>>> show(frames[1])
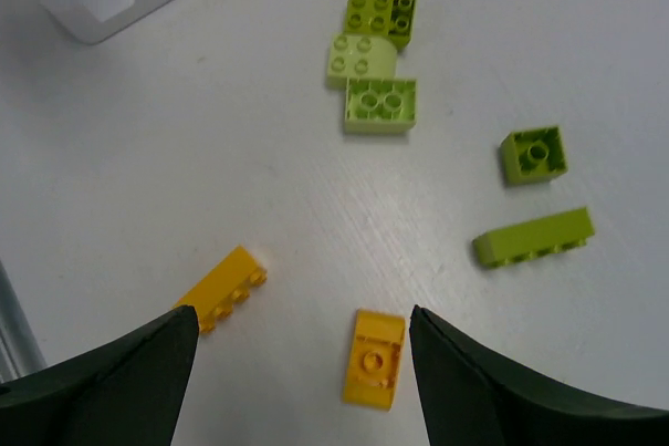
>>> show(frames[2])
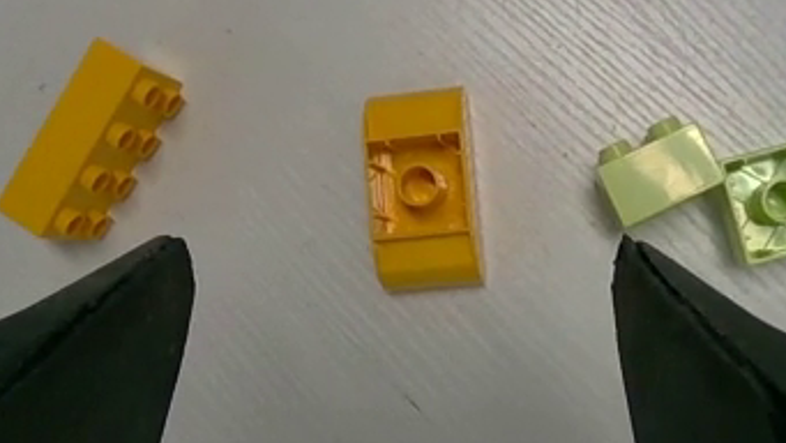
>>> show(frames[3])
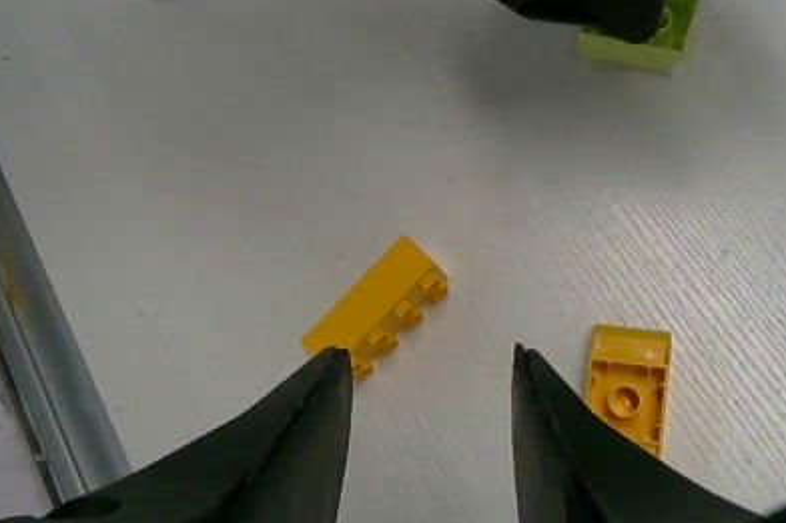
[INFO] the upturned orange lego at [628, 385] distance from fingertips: 18.0 cm
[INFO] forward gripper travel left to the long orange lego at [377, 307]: 11.6 cm
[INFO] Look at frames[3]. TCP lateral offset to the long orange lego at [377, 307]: 3.0 cm left
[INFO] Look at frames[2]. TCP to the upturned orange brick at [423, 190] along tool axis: 9.0 cm
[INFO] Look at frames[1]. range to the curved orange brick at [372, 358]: 28.0 cm
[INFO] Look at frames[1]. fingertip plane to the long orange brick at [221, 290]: 8.2 cm
